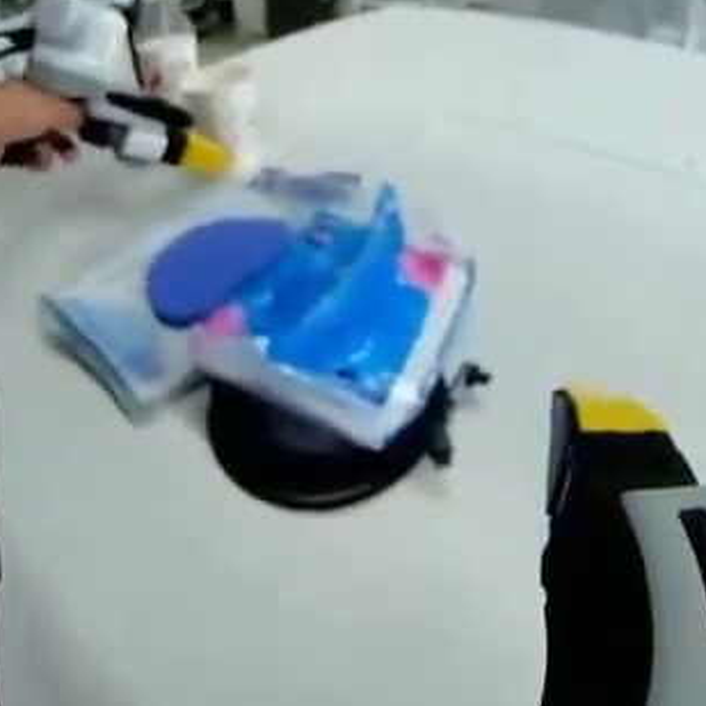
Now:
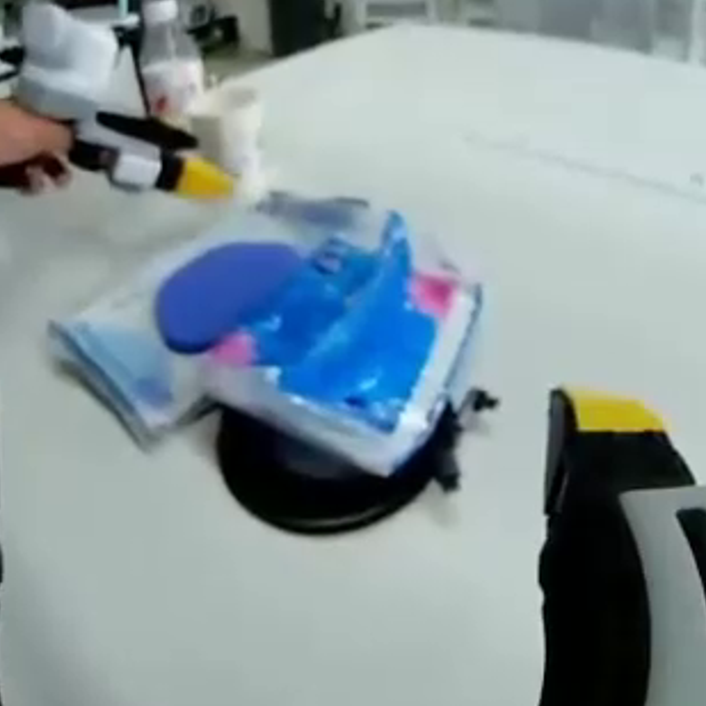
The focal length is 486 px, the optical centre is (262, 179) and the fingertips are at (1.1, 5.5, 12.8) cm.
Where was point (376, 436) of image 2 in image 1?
[367, 408]
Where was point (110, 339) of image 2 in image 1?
[102, 313]
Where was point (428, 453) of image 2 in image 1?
[420, 427]
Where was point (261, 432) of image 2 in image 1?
[252, 406]
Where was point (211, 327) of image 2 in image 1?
[202, 301]
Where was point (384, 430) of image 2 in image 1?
[376, 403]
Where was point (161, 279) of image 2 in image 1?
[152, 254]
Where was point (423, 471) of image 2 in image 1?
[415, 446]
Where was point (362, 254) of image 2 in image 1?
[354, 227]
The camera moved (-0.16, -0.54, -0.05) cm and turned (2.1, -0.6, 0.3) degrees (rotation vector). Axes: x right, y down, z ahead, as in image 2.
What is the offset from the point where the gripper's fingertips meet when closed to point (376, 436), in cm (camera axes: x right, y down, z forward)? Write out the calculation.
Match in image 1: (367, 408)
Lens distortion: too large to triangulate
Depth ≈ 16.6 cm
Right of the camera ≈ 4.4 cm
Down from the camera ≈ 10.0 cm
Offset = (right, down, depth) − fingertips = (4.4, 10.0, 16.6) − (1.1, 5.5, 12.8) = (3.3, 4.5, 3.8) cm
Would the fingertips close on that exact spot? no
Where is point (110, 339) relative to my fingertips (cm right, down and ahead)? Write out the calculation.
Match in image 1: (102, 313)
Lens distortion: too large to triangulate
Depth ≈ 27.5 cm
Right of the camera ≈ -9.3 cm
Down from the camera ≈ 9.8 cm
Offset = (right, down, depth) − fingertips = (-9.3, 9.8, 27.5) − (1.1, 5.5, 12.8) = (-10.4, 4.3, 14.7) cm
Would the fingertips close on that exact spot? no
